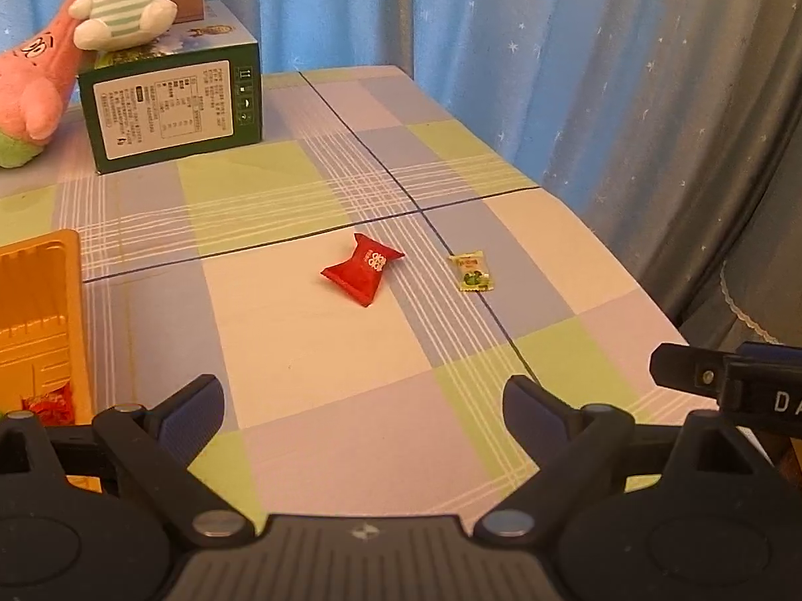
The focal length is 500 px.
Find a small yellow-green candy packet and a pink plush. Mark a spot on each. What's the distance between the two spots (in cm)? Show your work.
Small yellow-green candy packet: pixel (468, 271), depth ≈ 42.8 cm
Pink plush: pixel (22, 97), depth ≈ 45.6 cm
Offset across the image ≈ 53.1 cm
Depth offset = 45.6 - 42.8 = 2.8 cm
Distance = sqrt(offset across the image^2 + depth offset^2) = sqrt(53.1^2 + 2.8^2) = 53.2 cm
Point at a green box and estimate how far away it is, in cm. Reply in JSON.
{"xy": [171, 106], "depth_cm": 49.8}
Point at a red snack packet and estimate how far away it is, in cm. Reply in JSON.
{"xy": [361, 268], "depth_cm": 40.8}
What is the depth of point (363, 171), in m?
0.546
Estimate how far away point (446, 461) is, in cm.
30.5
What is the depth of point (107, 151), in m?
0.495
